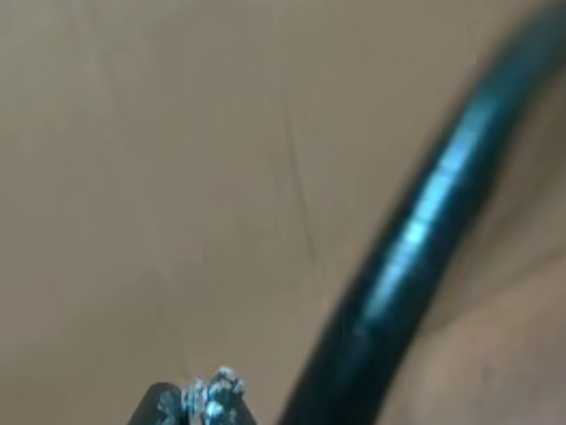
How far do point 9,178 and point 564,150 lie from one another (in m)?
0.57

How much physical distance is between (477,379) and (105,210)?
429 mm

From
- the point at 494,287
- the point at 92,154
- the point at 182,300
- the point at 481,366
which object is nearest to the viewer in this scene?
the point at 92,154

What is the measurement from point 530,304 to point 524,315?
0.02 m

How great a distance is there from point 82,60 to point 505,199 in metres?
0.48

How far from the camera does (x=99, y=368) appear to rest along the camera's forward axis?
22.16 inches

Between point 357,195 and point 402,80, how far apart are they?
0.11 m

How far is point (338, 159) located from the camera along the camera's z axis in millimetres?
596

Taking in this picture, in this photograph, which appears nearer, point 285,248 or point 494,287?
point 285,248

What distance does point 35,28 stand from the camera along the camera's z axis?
0.41 m

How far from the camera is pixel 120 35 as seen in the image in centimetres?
44.5

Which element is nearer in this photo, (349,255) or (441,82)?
(441,82)

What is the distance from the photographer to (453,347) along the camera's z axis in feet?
2.50

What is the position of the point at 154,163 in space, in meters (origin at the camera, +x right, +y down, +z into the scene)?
(-0.095, -0.036, 0.502)

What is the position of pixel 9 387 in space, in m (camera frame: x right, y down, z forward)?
(-0.212, 0.136, 0.524)

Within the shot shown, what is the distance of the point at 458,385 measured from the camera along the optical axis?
72.7 centimetres

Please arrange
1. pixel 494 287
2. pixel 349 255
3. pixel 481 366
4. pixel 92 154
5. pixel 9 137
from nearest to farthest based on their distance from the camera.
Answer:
pixel 9 137
pixel 92 154
pixel 349 255
pixel 481 366
pixel 494 287

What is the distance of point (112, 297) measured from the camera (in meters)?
0.54

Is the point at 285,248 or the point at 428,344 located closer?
the point at 285,248

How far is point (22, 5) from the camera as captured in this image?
403 millimetres

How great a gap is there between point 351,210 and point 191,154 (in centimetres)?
17.7

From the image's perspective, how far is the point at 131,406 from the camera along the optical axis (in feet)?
1.97

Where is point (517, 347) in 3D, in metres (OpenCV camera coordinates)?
(0.238, 0.137, 0.751)
